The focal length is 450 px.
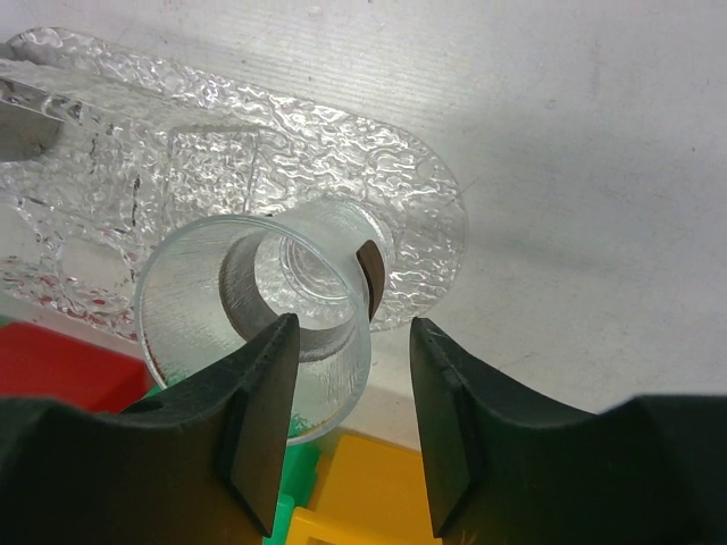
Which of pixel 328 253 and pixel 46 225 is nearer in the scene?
pixel 328 253

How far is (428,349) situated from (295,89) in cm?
17.1

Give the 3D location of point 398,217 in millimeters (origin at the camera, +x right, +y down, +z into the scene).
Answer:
(20, -28, 238)

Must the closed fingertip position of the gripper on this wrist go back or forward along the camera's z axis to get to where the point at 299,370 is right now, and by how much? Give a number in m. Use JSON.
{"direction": "forward", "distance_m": 0.038}

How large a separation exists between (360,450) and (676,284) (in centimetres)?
19.4

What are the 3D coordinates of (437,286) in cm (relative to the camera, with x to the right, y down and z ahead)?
(4.2, 0.9, 24.5)

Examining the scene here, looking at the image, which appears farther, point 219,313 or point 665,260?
point 665,260

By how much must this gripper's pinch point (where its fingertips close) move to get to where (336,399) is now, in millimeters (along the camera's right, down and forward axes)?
(-6, 27, 9)

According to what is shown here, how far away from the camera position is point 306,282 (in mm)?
259

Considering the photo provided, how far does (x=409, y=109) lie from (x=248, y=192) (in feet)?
0.32

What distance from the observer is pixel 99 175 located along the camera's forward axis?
264 millimetres

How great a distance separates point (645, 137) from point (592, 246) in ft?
0.18

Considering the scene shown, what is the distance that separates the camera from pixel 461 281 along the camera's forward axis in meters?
0.24

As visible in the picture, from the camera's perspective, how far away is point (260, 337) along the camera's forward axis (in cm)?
12.0

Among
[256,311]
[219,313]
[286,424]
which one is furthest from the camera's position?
[256,311]

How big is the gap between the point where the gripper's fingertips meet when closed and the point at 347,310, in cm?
11.0

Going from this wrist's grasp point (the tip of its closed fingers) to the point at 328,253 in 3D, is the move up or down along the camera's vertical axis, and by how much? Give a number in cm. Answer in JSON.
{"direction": "up", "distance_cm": 2.4}

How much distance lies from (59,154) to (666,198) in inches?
13.09

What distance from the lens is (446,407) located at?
87mm

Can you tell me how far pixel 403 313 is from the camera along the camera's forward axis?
0.25 metres

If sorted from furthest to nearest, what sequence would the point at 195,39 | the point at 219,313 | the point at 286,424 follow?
the point at 195,39 → the point at 219,313 → the point at 286,424

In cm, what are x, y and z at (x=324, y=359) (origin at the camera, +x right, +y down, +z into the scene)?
(-1.5, 3.7, 18.8)

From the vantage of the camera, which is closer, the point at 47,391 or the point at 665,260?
the point at 665,260

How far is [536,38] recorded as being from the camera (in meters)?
0.20

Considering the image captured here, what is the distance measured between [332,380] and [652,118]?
0.609ft

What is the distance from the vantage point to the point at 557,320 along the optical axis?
238 mm

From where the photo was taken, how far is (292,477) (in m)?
0.23
